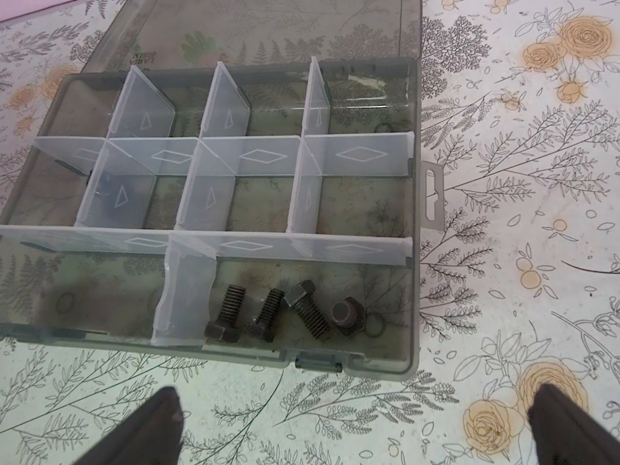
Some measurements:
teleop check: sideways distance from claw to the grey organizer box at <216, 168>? It comes to 101 millimetres to the left.
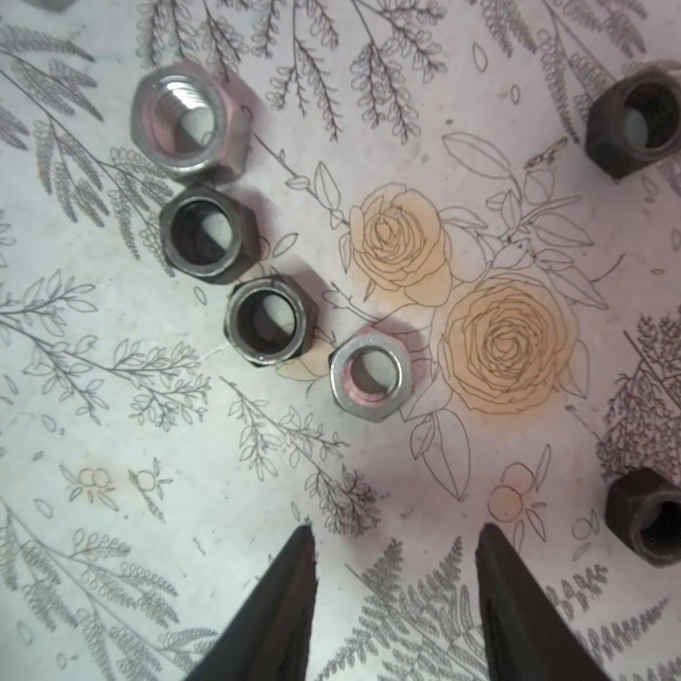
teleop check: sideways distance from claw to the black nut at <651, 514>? It comes to 73 millimetres to the right.
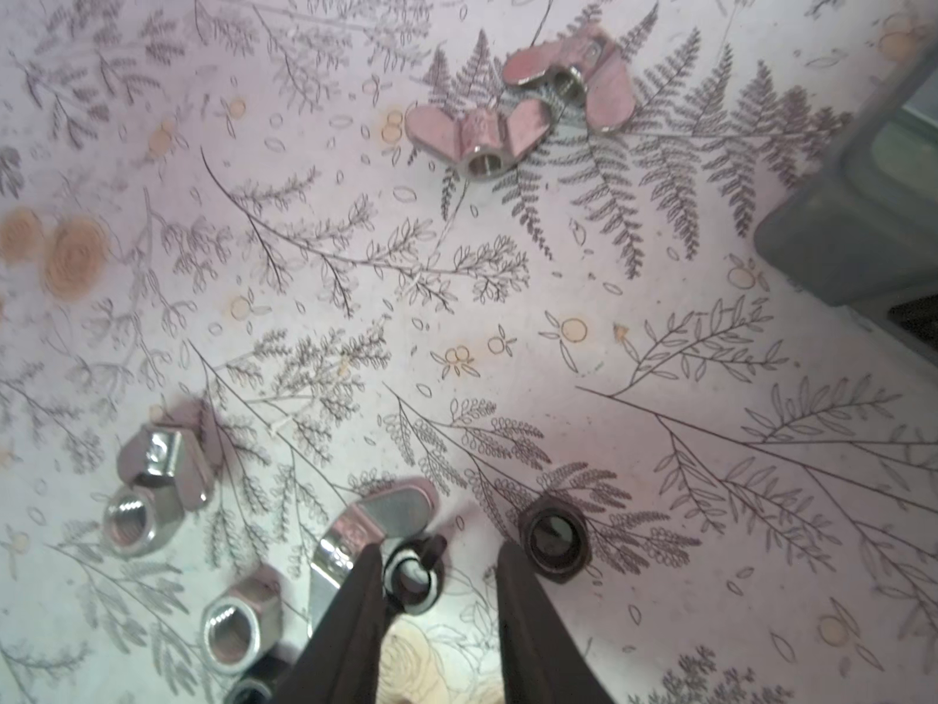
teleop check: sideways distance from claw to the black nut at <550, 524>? It comes to 38 millimetres to the right.
